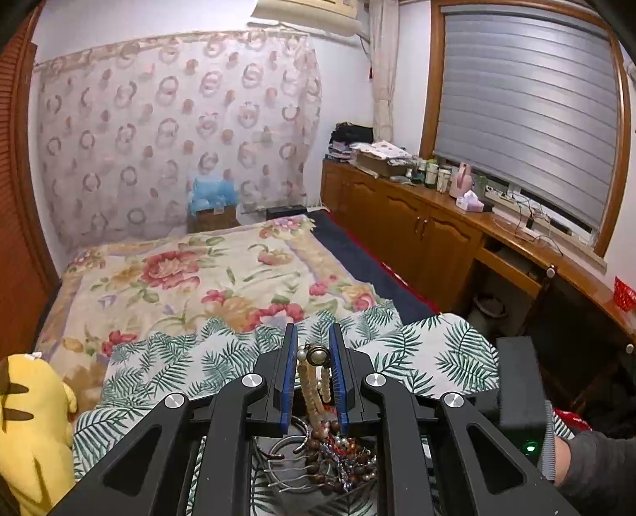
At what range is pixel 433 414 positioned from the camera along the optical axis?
0.211ft

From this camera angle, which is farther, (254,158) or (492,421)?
(254,158)

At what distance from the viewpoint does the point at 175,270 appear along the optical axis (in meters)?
0.94

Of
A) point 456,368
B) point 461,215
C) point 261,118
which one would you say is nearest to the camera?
point 456,368

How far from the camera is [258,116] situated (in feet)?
5.54

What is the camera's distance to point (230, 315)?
0.75 m

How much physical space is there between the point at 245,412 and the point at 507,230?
1.47 metres

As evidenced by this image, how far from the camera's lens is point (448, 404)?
63mm

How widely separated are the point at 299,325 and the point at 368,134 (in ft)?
5.87

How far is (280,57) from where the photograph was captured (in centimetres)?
150.0

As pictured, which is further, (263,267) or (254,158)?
(254,158)

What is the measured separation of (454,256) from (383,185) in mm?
683

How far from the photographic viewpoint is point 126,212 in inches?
58.10

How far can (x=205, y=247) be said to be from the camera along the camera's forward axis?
1.11m

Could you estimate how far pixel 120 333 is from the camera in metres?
0.60

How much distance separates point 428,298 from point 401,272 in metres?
0.26

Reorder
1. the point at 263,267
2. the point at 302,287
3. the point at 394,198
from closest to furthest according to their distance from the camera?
1. the point at 302,287
2. the point at 263,267
3. the point at 394,198

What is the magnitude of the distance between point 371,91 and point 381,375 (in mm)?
2520

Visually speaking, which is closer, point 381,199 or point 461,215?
point 461,215

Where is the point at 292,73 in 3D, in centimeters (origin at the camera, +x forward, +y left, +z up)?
(161.1, 19.3, 145.6)

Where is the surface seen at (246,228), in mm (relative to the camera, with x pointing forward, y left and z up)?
(1292, 373, 154)

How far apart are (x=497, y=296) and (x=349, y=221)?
4.151 feet

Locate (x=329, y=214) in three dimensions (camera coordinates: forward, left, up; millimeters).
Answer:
(1500, -66, 257)
